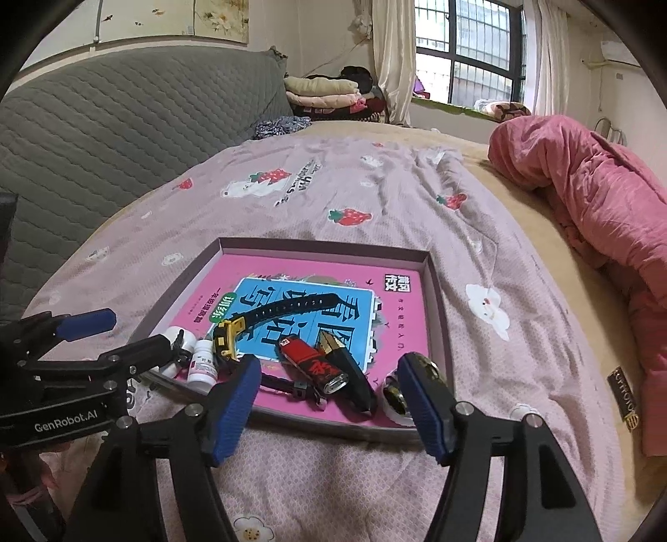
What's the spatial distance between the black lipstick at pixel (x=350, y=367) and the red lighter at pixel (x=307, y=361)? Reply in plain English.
Straight line: 0.035 m.

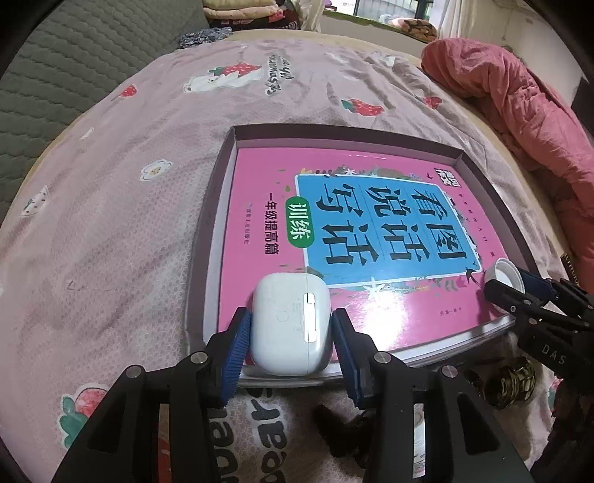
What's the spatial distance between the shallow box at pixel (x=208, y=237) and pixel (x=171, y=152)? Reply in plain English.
Straight line: 0.146 m.

